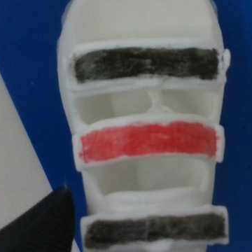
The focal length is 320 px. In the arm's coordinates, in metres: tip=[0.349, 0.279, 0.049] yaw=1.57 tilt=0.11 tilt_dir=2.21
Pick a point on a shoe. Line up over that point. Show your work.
Shoe: at (146, 140)
Spot straight below the gripper: (158, 171)
Gap right in the picture ≈ -0.009 m
Gap up in the picture ≈ 0.035 m
Picture right, in the arm's axes = (cos(yaw), sin(yaw)) = (cos(1.57), sin(1.57)) = (0.001, 1.000)
Picture up, in the arm's axes = (-sin(yaw), cos(yaw)) = (-1.000, 0.001)
Move = gap right × picture right + gap up × picture up = -0.009 × (0.001, 1.000) + 0.035 × (-1.000, 0.001) = (-0.035, -0.009) m
New position = tip + move = (0.349, 0.279) + (-0.035, -0.009) = (0.314, 0.270) m
Distance to move = √((-0.035)² + (-0.009)²) = 0.036 m
Already lined up (within 0.02 m)? 0.036 ≥ 0.02, so no
